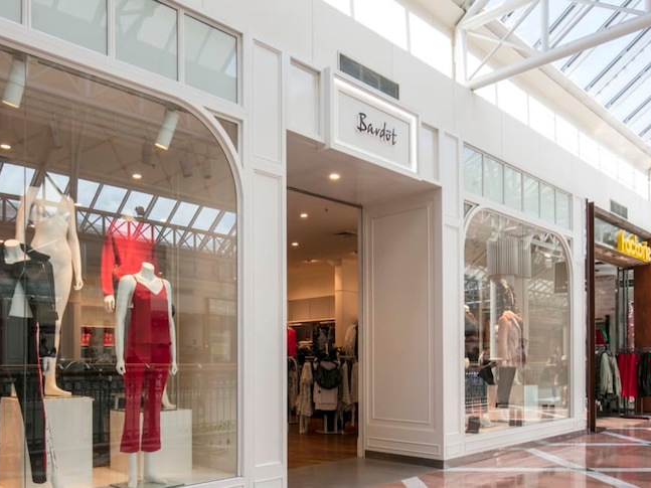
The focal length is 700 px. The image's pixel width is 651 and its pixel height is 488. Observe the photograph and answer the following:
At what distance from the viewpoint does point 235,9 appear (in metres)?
5.42

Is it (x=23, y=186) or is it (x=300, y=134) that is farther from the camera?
(x=300, y=134)

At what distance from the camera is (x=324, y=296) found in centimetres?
1508

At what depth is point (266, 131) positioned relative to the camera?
5.52 meters

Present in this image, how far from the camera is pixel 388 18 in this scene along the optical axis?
24.2 feet

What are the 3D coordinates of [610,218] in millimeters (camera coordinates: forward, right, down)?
(12600, 4985, -441)

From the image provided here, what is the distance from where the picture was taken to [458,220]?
26.5 ft

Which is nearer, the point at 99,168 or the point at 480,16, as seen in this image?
the point at 99,168

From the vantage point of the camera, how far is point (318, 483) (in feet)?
21.8

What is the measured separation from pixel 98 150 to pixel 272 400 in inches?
90.2

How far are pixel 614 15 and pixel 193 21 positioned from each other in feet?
23.9

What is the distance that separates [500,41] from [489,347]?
3.77 metres

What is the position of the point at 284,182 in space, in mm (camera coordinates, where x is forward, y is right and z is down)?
(5639, -333, -494)

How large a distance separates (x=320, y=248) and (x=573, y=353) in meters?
4.28

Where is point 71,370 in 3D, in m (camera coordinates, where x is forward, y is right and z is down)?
(4.23, -1.55, 0.78)

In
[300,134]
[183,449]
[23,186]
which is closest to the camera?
[23,186]

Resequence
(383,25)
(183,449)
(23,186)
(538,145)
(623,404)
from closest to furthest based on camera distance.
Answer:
(23,186) → (183,449) → (383,25) → (538,145) → (623,404)

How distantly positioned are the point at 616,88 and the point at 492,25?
4242 millimetres

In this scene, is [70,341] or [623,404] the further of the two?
[623,404]

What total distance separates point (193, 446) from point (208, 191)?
6.03 ft

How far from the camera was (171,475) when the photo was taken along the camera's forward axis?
4.74m

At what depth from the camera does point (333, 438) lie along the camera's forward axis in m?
10.00

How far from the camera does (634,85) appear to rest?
40.3 feet
